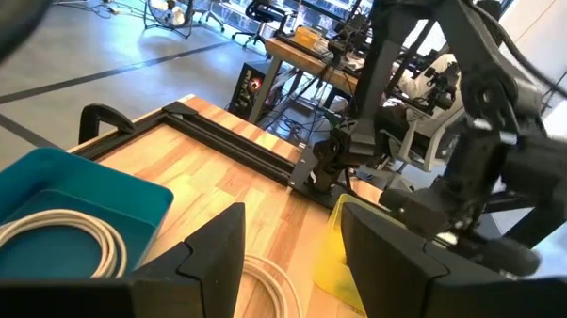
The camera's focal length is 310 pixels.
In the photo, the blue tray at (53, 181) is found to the left of the gripper.
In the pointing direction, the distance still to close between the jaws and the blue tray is 11 inches.
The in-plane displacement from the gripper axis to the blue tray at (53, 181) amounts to 12 inches left and 4 inches down.
